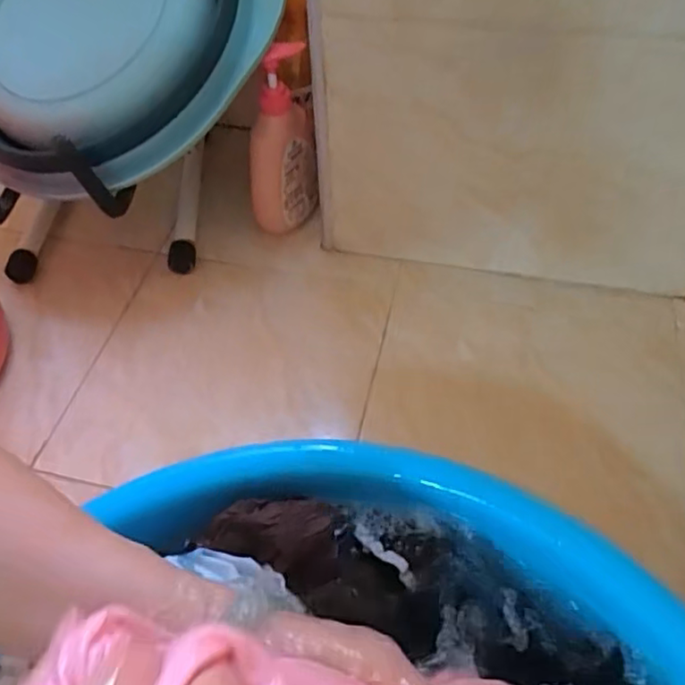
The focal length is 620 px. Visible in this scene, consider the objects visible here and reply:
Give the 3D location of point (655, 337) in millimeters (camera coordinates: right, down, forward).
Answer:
(332, -6, 673)

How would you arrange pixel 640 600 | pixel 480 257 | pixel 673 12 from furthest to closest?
pixel 480 257 → pixel 673 12 → pixel 640 600

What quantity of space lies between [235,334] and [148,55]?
0.318m

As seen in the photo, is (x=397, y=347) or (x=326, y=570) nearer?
(x=326, y=570)

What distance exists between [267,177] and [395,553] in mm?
475

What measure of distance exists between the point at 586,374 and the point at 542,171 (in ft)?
0.690

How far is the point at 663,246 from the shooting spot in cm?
64.9

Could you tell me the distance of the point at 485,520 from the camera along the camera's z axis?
0.384 m

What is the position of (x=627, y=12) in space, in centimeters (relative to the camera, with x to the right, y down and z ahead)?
(22.1, -25.7, 47.9)

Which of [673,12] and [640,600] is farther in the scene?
[673,12]

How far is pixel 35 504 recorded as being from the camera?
0.885 feet

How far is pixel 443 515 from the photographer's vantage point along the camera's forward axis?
0.391 metres

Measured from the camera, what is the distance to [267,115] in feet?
2.171

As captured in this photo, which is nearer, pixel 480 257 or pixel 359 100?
pixel 359 100

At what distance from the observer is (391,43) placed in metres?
0.539

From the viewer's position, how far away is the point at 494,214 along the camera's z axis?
0.665m

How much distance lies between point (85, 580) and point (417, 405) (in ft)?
1.334

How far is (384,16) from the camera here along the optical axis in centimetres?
52.1

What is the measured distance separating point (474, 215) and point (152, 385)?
1.270ft

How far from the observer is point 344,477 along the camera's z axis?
39.9cm

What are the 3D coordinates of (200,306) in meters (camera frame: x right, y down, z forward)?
(-0.162, -0.042, 0.703)

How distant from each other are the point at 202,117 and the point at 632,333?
50.3 cm

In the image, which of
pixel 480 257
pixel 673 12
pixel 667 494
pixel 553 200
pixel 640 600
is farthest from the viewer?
pixel 480 257
